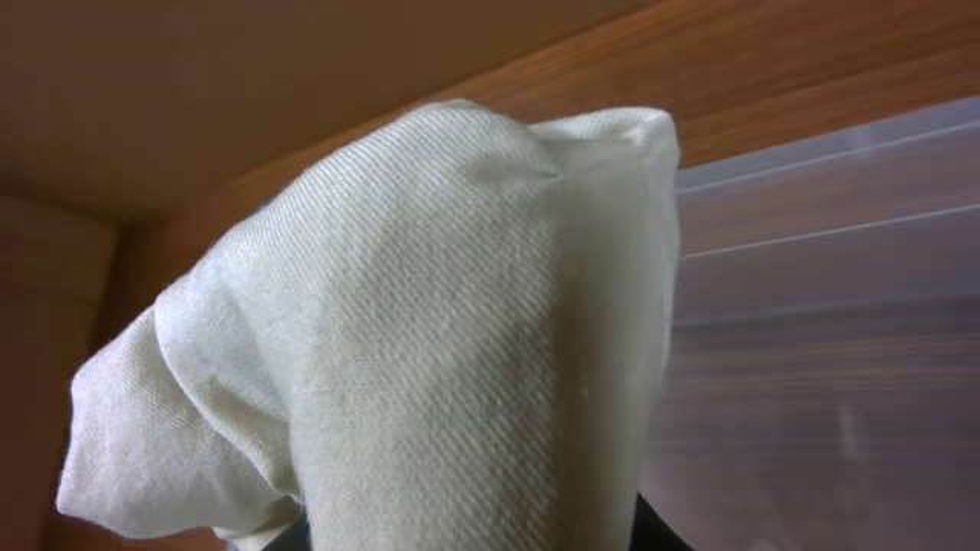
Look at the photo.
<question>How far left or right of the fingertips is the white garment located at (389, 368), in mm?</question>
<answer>12 mm left</answer>
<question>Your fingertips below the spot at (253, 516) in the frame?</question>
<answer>no</answer>
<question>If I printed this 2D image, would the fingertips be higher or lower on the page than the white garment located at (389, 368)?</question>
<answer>lower</answer>
